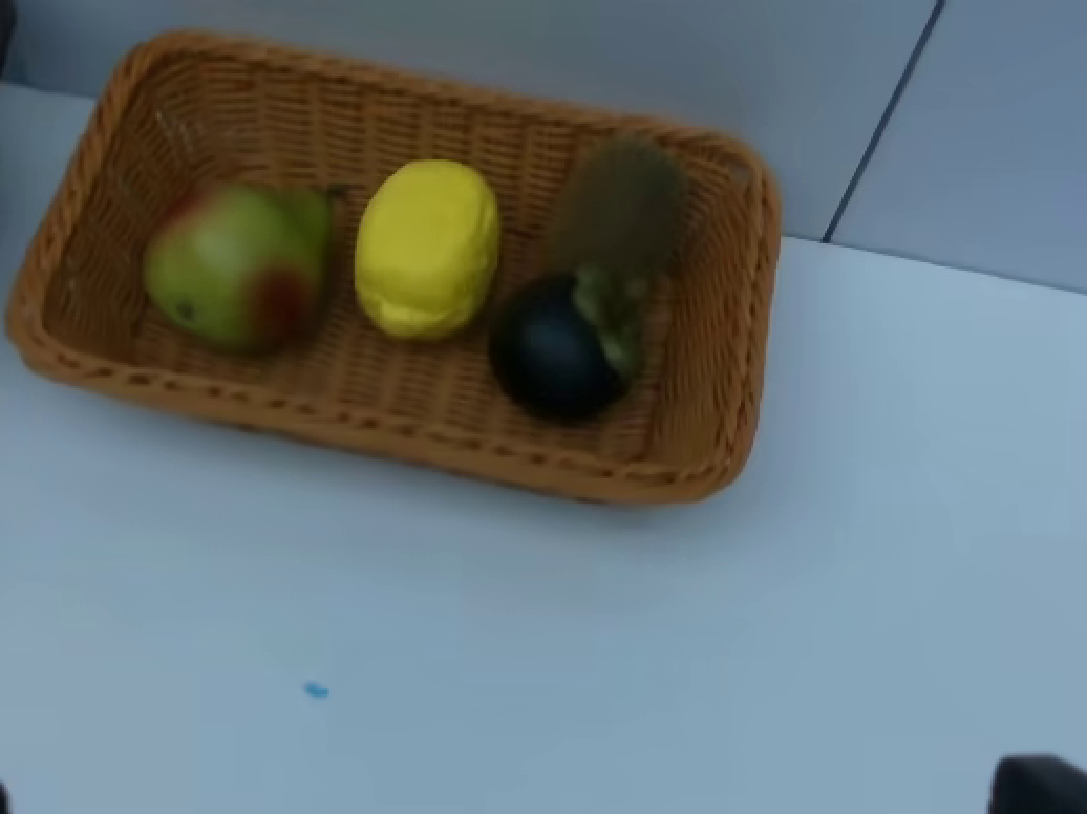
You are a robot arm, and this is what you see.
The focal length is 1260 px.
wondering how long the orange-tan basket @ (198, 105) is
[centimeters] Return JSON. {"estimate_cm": 30.6}
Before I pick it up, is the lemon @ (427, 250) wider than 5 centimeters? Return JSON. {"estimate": true}
